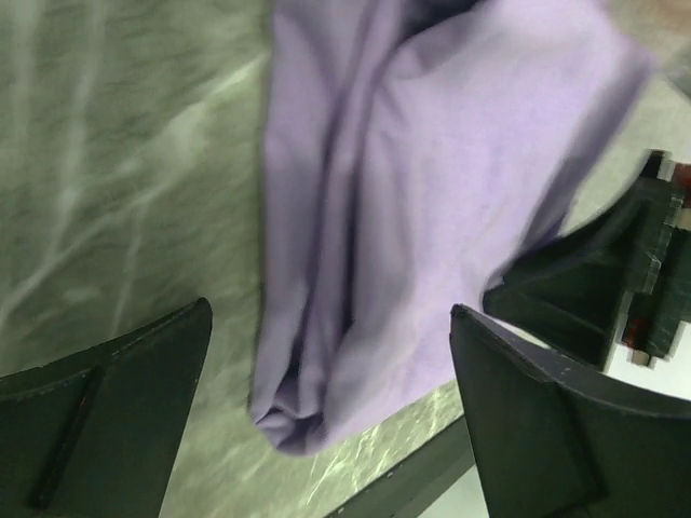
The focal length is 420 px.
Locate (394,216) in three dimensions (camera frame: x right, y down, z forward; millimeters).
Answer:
(19, -17, 157)

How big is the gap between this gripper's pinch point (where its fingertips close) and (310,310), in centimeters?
2.3

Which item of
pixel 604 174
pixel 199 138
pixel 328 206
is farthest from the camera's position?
pixel 604 174

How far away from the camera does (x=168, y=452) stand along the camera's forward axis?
11.8cm

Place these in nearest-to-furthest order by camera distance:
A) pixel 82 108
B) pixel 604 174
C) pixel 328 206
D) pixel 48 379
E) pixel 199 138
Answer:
pixel 48 379, pixel 82 108, pixel 199 138, pixel 328 206, pixel 604 174

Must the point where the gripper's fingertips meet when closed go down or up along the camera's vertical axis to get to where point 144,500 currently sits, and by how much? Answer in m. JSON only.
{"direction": "down", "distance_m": 0.041}

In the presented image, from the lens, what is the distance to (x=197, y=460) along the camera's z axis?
18.3 cm

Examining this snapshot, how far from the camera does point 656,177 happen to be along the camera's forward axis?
0.746 feet

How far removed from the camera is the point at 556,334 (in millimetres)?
240

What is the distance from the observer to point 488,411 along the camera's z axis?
0.107m

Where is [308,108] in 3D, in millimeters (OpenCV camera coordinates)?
(-12, -51, 141)

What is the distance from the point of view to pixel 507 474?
0.095 metres

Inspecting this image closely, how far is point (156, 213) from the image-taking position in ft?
0.414

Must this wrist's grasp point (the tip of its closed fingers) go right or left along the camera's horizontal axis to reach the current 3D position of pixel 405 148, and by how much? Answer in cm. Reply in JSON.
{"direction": "right", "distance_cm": 2.7}

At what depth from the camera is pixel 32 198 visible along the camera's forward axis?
0.104 metres

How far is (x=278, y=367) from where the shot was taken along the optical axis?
0.581ft

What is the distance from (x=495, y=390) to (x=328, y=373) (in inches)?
3.28

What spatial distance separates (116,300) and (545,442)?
0.121 meters

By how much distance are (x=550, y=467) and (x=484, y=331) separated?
0.042 meters

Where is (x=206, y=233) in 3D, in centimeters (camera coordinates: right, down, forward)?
(-4.6, -0.9, 14.1)

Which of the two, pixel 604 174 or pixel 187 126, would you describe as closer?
pixel 187 126

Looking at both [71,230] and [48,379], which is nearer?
[48,379]

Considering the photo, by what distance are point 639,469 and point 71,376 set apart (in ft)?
0.312

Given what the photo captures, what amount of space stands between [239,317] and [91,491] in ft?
0.285

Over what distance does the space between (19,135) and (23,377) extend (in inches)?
2.21

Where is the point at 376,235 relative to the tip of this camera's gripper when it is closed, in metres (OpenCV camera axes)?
(0.018, -0.027, 0.008)

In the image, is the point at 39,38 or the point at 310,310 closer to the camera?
the point at 39,38
